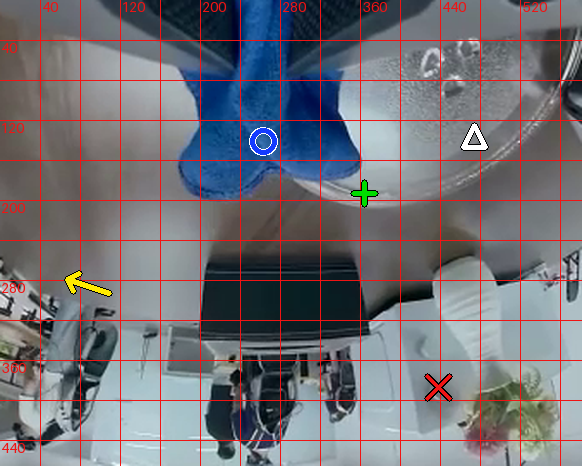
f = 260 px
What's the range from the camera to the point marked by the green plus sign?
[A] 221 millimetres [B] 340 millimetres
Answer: A
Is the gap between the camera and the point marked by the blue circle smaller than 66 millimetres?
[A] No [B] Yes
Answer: A
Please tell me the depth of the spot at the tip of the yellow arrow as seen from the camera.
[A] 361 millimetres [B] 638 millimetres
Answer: A
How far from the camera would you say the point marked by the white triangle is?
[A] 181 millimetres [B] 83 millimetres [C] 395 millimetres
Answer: A
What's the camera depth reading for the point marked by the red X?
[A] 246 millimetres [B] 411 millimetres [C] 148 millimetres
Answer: B
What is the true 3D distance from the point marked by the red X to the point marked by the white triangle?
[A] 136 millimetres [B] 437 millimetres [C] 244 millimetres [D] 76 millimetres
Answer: B
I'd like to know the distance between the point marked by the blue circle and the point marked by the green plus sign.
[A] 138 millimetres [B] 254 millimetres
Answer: A
